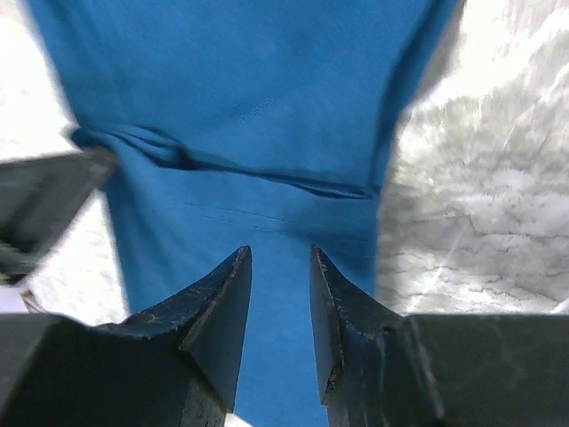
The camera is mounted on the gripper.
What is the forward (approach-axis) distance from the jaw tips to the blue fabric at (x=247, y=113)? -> About 5.9 cm, forward only.
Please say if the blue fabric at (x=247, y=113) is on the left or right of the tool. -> I'm going with left.
